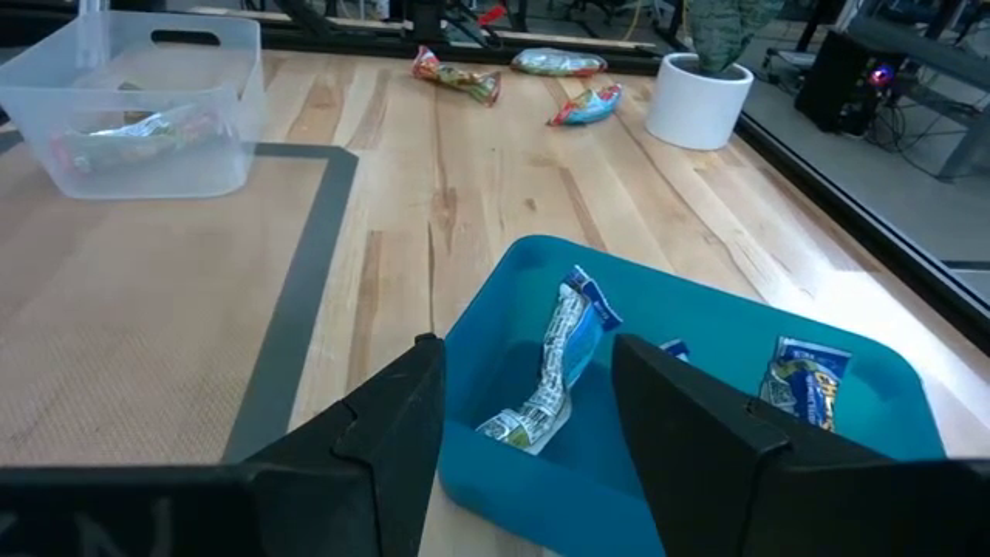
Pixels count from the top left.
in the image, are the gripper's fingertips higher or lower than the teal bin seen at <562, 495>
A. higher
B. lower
A.
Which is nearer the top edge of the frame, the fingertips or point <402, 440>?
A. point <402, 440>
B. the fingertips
B.
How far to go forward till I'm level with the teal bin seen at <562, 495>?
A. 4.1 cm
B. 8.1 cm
A.
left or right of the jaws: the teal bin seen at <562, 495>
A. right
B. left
A.
